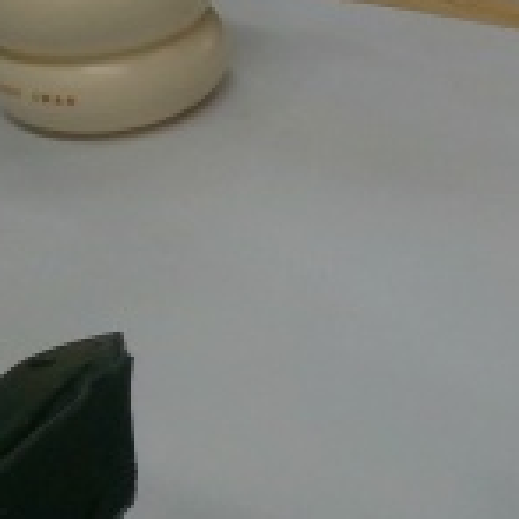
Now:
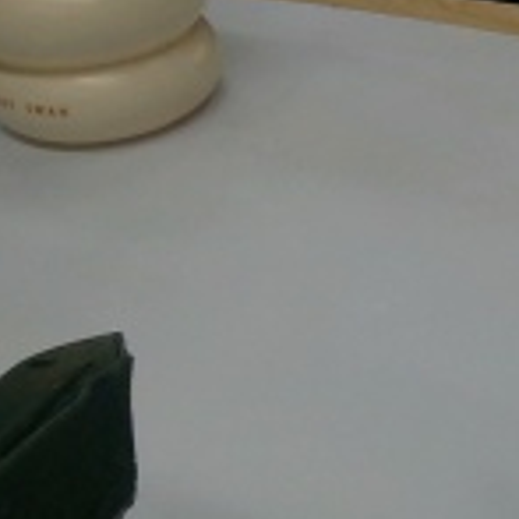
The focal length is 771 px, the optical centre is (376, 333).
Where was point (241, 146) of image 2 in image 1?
[249, 138]
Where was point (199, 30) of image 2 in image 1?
[207, 20]
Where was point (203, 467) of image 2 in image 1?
[210, 461]
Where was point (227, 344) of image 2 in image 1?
[235, 337]
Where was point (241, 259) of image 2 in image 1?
[249, 252]
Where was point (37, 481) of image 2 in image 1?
on the gripper
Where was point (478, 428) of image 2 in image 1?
[488, 425]
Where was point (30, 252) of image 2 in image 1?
[36, 242]
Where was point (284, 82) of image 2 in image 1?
[291, 75]
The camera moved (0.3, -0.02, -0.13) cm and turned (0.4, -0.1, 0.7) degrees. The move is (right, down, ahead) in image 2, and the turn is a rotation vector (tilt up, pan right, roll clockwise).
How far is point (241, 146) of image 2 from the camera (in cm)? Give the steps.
In image 1: (249, 138)
Lens distortion: small
With the camera's turn undone = (249, 138) rotated by (-0.4, 0.1, -0.7) degrees = (248, 145)
Parallax in x = 248 - 241 = 7 px, too small to triangulate
Estimated depth ~ 31.0 cm
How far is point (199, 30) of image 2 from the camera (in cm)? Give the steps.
In image 1: (207, 20)
Lens distortion: small
With the camera's turn undone = (207, 20) rotated by (-0.4, 0.1, -0.7) degrees = (205, 28)
Parallax in x = 205 - 199 = 6 px, too small to triangulate
Estimated depth ~ 32.0 cm
